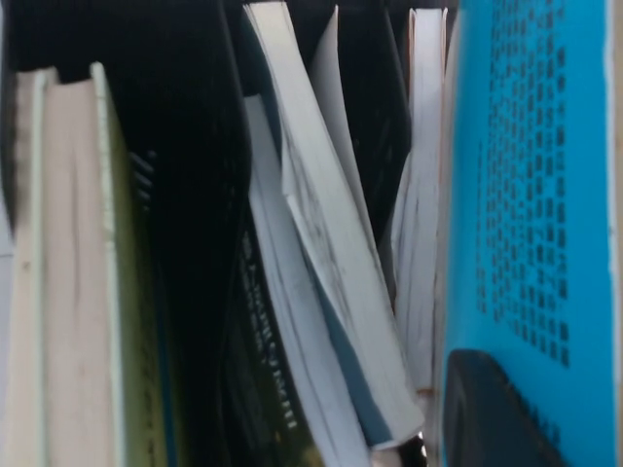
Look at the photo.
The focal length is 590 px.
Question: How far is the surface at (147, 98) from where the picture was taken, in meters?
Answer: It's roughly 0.290 meters from the lens.

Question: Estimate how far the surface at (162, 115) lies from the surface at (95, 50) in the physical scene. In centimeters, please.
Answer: About 5.0 centimeters.

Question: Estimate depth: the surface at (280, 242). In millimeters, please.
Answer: The surface at (280, 242) sits about 243 millimeters away.

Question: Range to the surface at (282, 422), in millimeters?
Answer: Depth: 246 millimeters.

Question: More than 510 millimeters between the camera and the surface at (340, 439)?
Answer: no

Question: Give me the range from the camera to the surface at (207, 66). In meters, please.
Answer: Somewhere near 0.269 meters.

